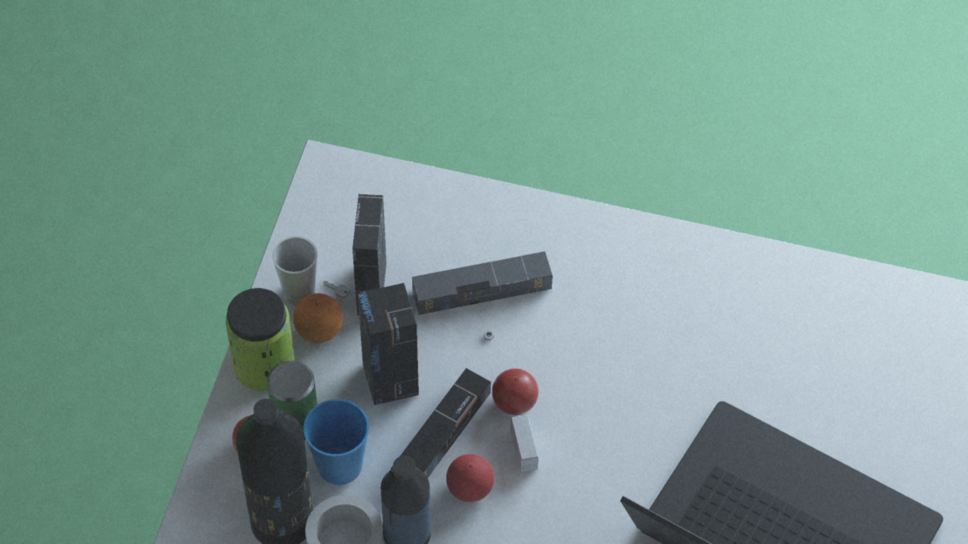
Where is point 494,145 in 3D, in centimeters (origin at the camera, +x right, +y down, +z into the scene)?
(2.1, -25.6, 431.5)

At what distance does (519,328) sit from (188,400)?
105.3cm

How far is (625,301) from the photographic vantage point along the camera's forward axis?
3159 millimetres

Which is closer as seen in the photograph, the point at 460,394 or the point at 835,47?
the point at 460,394

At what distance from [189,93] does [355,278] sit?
4.721ft

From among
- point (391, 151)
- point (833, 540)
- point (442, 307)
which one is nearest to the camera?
point (833, 540)

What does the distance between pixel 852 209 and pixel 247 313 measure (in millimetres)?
1666

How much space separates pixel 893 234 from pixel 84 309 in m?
1.584

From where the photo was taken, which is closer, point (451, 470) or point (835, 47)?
point (451, 470)

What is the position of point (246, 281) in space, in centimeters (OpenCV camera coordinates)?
(-45.9, 1.8, 412.8)

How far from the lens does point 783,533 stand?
9.641ft

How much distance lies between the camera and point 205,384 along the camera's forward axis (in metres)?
3.999

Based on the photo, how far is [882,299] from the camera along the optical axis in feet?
10.386

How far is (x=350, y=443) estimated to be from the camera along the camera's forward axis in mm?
3005

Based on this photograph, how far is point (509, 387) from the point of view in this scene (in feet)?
9.863

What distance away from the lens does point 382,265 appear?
122.17 inches

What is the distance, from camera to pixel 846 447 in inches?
119.18
